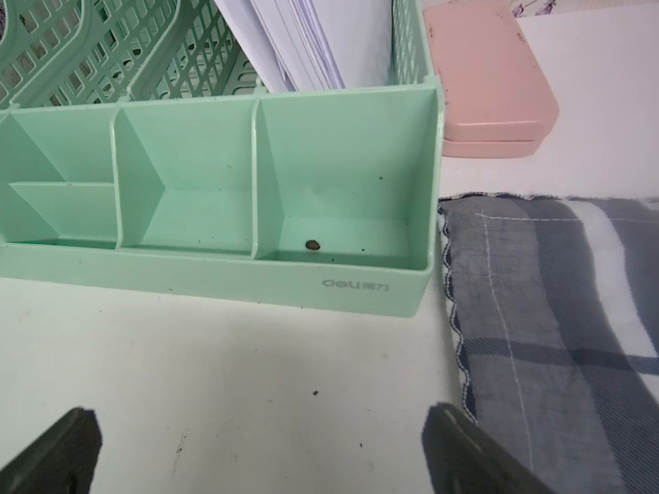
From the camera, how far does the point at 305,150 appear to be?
186mm

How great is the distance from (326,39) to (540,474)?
8.53 inches

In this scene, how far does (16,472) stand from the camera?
0.199 ft

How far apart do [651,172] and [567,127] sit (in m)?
0.052

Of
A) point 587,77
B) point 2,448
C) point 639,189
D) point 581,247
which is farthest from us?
point 587,77

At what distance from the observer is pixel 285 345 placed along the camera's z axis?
189 millimetres

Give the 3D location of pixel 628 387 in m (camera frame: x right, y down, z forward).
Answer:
(0.123, 0.055, 0.178)

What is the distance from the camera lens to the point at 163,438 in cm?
16.3

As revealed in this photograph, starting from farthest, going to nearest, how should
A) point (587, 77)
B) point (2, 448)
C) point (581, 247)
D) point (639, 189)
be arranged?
point (587, 77) > point (639, 189) > point (581, 247) > point (2, 448)

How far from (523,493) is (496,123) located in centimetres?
21.0

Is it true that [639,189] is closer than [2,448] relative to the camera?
No

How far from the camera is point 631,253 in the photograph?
0.214m

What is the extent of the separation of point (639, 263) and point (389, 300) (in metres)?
0.130

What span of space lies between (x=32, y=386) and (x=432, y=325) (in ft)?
0.741

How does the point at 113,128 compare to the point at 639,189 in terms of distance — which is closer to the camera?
the point at 113,128

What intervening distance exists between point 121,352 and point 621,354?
249 mm

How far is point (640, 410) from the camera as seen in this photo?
17.4 centimetres

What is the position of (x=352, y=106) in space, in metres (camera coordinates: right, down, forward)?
(0.010, -0.063, 0.166)

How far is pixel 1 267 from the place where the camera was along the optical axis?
0.659 ft

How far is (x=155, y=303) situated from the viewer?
20.3cm

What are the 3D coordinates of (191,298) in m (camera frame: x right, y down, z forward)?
(-0.087, 0.030, 0.204)

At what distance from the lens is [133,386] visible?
176 millimetres

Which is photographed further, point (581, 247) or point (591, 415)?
point (581, 247)
